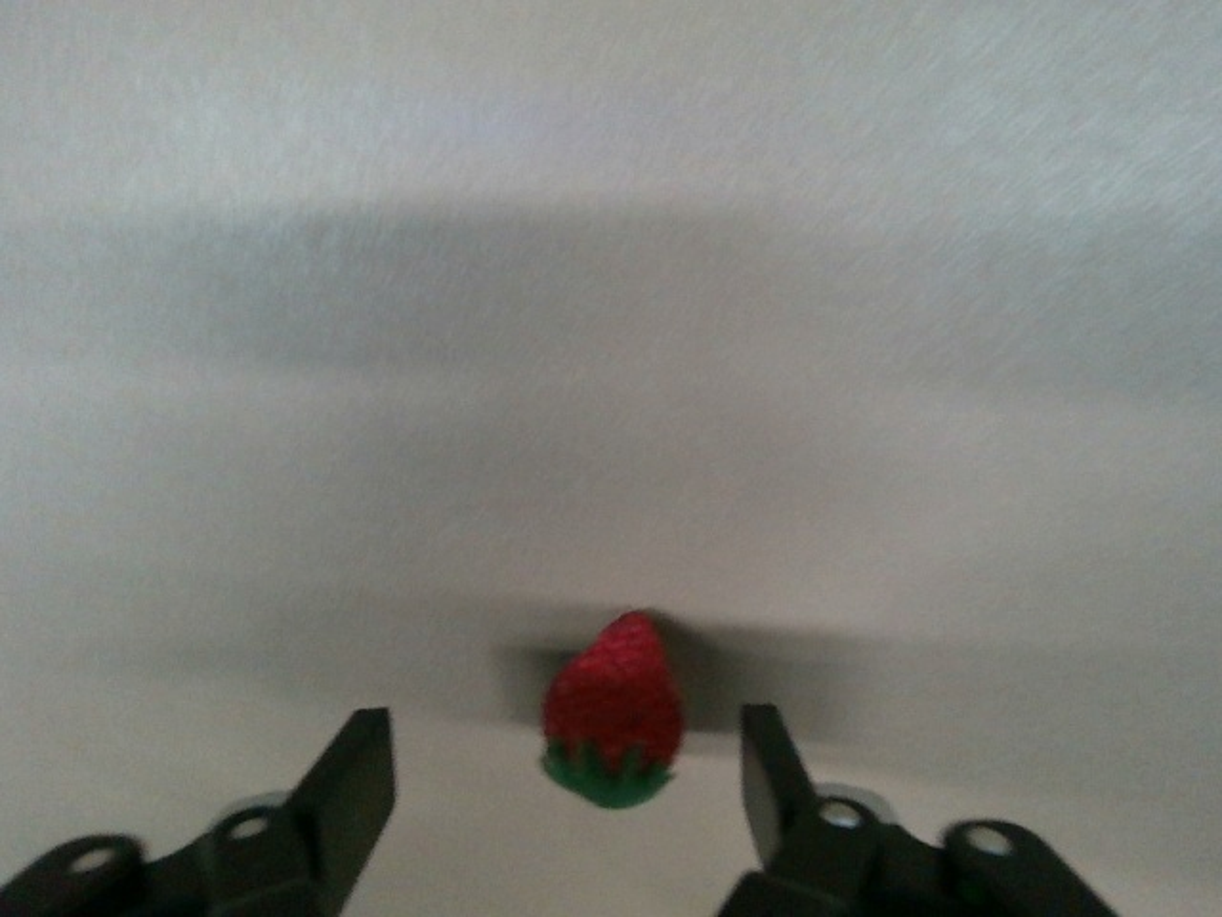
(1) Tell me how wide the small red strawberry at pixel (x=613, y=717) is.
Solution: 29 millimetres
